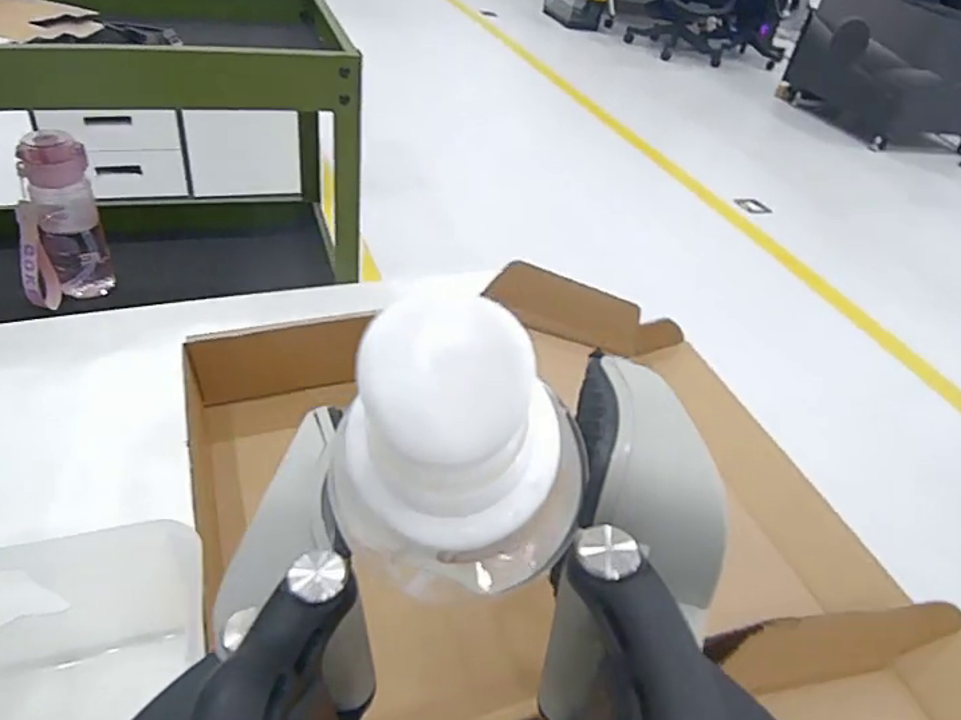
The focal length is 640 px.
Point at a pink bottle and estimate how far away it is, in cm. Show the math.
Location: (63, 229)
Endpoints: (34, 130), (73, 300)
Apparent span = sqrt((73 - 34)^2 + (300 - 130)^2) = 174 px
Real span: about 22.5 cm
Distance from the camera = focal length * real span / apparent span = 640 * 22.5 / 174 = 82.8 cm
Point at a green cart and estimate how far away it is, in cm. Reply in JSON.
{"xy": [7, 89], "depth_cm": 55.7}
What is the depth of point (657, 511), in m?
0.103
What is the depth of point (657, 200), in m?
2.268
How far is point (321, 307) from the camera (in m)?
0.614
